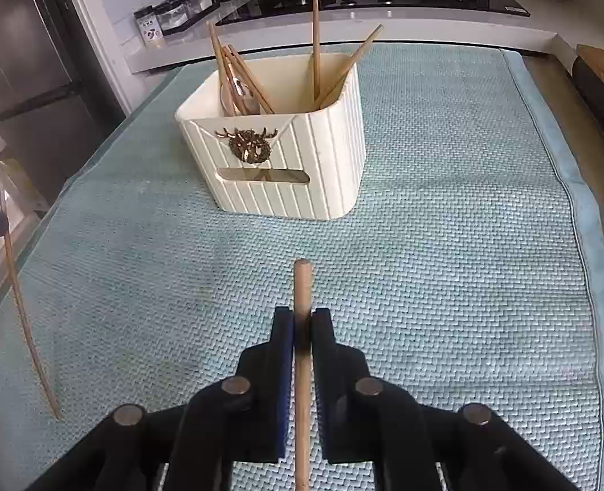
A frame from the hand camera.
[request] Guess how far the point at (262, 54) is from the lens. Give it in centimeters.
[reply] 67.2 centimeters
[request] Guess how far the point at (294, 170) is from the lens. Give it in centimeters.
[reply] 31.1 centimeters
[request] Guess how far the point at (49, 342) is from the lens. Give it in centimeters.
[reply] 32.3 centimeters
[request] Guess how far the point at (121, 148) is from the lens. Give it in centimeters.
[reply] 55.5 centimeters
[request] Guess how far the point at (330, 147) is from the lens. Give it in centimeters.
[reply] 28.4 centimeters
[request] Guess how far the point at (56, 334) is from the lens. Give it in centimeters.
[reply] 32.9 centimeters
